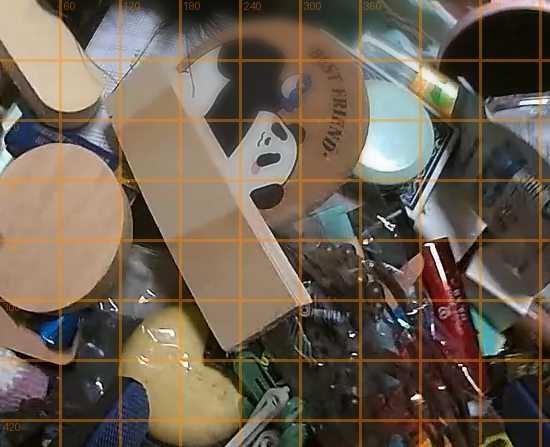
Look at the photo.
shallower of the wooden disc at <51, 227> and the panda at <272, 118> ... The wooden disc.
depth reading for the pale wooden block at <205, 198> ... 0.16 metres.
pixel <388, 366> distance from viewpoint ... 0.15 metres.
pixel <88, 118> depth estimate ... 0.19 metres.
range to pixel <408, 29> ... 0.21 metres.
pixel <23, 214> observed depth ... 0.15 metres.
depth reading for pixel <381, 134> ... 0.18 metres.
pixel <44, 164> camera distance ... 0.15 metres.
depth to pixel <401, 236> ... 0.17 metres.
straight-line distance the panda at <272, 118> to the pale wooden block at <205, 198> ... 0.05 metres.
